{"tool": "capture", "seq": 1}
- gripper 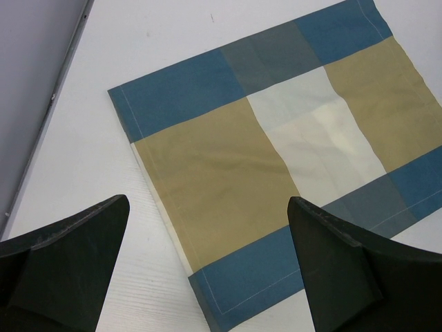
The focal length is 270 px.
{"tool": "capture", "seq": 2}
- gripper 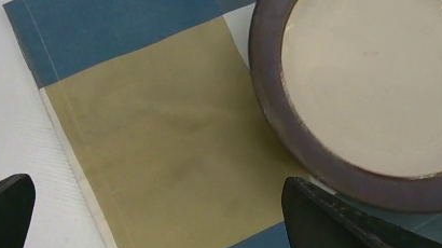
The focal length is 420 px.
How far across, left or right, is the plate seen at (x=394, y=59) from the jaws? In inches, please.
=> Right by 6.9 inches.
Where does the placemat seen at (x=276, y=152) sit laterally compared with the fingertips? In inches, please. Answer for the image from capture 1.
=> Right by 3.5 inches.
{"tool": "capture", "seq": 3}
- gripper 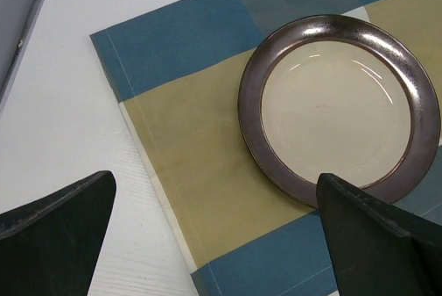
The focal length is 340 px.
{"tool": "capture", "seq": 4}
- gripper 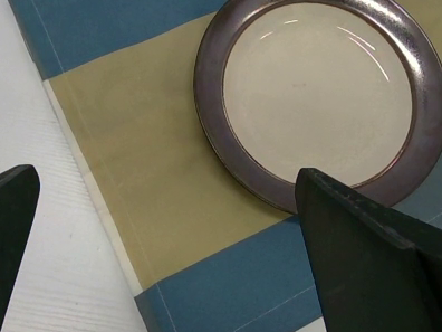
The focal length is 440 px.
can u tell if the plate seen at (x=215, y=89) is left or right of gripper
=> Right.
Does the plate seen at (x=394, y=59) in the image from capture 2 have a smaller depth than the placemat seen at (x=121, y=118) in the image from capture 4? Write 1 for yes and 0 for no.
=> 1
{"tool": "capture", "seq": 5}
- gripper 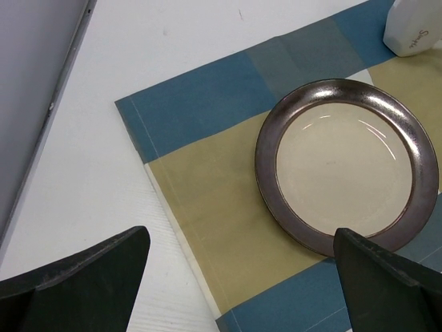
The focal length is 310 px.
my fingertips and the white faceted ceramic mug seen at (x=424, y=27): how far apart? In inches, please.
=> 15.1 inches.
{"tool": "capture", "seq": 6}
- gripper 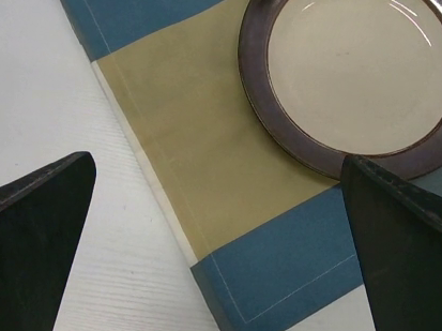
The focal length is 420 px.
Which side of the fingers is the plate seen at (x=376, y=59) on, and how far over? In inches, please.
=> Right by 5.3 inches.
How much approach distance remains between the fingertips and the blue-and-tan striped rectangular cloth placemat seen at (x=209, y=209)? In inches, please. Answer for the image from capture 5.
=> 5.5 inches.
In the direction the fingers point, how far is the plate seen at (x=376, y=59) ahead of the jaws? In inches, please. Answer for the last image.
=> 7.8 inches.
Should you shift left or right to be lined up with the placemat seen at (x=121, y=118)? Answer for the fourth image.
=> Left.
